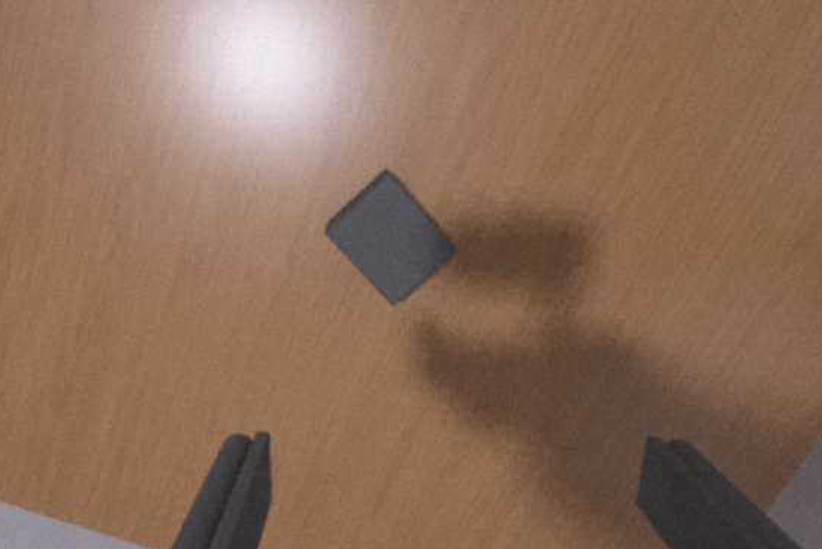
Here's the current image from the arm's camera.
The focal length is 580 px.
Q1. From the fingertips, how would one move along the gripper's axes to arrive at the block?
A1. 0.4 cm left, 0.4 cm up and 23.1 cm forward.

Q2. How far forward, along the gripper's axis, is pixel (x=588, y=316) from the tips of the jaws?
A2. 28.1 cm.

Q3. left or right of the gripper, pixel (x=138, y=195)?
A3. Left.

